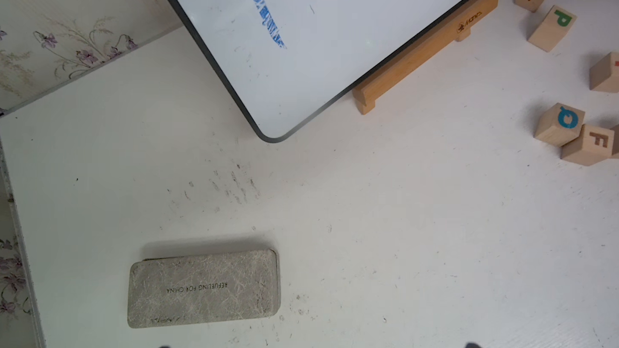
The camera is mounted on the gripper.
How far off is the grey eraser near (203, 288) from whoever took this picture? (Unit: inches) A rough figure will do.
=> 12 inches
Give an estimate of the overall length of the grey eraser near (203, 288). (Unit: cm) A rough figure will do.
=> 17 centimeters
